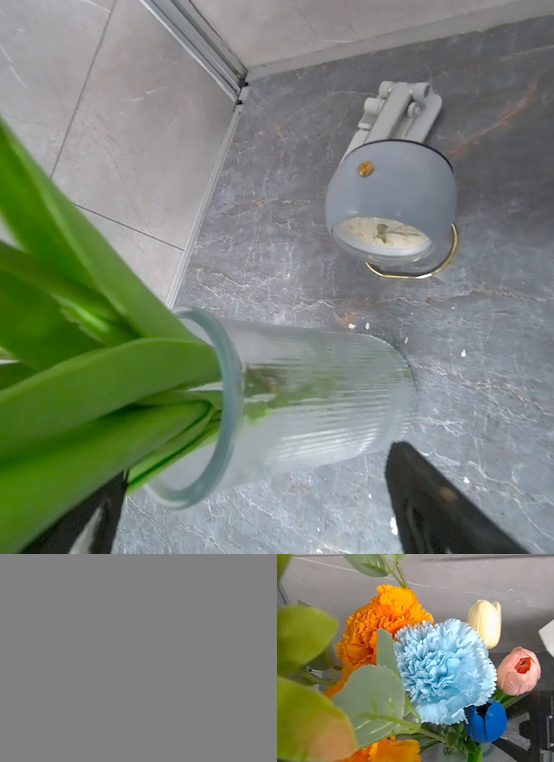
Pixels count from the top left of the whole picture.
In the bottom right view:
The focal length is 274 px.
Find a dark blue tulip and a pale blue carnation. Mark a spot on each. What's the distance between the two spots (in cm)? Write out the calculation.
Dark blue tulip: at (485, 722), depth ≈ 22.2 cm
Pale blue carnation: at (441, 670), depth ≈ 16.4 cm
Difference in the image plane ≈ 5.5 cm
Depth difference = 22.2 - 16.4 = 5.8 cm
Straight-line distance = sqrt(difference in the image plane^2 + depth difference^2) = sqrt(5.5^2 + 5.8^2) = 8.0 cm
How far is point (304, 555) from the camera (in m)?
0.536
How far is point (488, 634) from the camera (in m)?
0.264
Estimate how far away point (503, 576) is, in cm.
57.6
